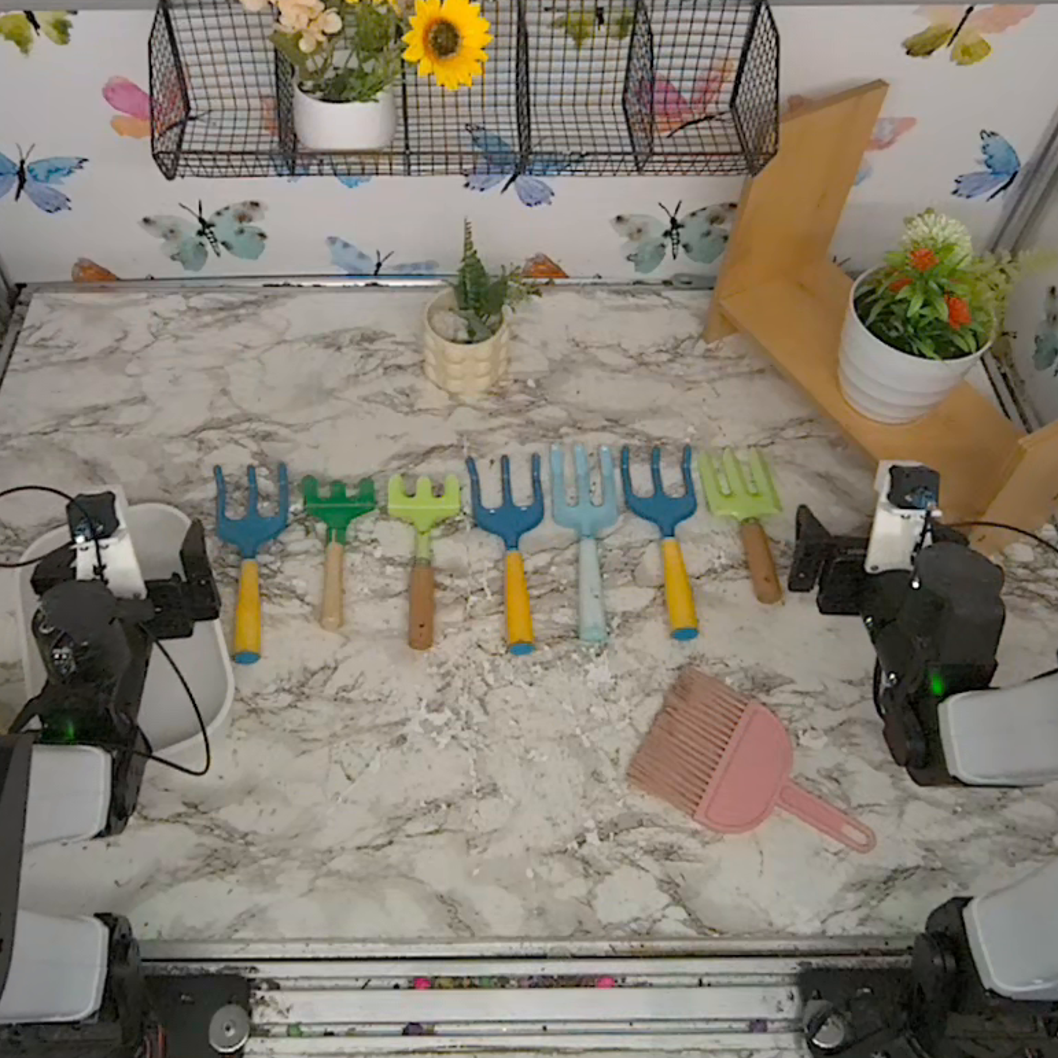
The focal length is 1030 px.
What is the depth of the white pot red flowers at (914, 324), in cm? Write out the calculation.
Endpoints: (856, 409), (973, 240)
Physical size ≈ 18.3 cm
Size in pixels = √((973 - 856)² + (409 - 240)²) = 206 px
Depth = focal length × physical size / size in pixels = 1030 × 18.3 / 206 = 91.5 cm
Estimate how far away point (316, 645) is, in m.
0.951
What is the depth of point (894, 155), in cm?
112.3
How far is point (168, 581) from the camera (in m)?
0.813
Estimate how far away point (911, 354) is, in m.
0.906
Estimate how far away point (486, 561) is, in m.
1.006
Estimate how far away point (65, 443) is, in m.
1.094
